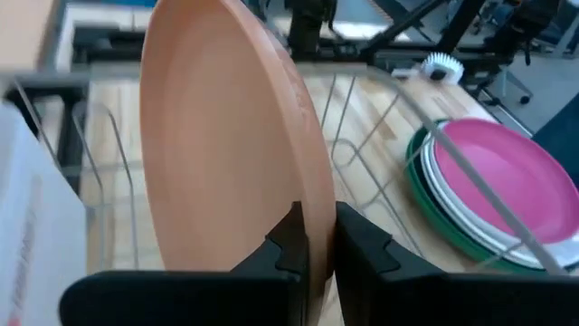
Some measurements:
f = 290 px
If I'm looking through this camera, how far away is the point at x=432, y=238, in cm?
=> That's 36.9 cm.
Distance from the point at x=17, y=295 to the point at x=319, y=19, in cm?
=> Estimated: 51.7 cm.
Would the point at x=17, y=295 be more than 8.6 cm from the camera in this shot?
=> Yes
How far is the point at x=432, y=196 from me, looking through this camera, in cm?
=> It's about 35.9 cm away.
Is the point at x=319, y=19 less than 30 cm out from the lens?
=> No
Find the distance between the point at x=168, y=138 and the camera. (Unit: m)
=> Roughly 0.194 m from the viewpoint.
